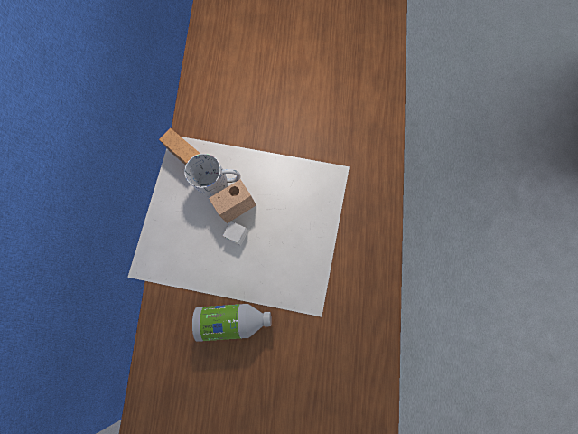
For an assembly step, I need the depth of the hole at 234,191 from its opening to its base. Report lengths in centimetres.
2.2 cm
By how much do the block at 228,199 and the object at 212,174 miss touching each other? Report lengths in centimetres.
1.4 cm
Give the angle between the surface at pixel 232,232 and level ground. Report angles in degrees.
0 deg
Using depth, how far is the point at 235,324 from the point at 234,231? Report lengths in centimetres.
20.1 cm
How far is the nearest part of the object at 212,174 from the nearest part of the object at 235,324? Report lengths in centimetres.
24.5 cm
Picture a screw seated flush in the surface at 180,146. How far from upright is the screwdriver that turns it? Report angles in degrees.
0 deg
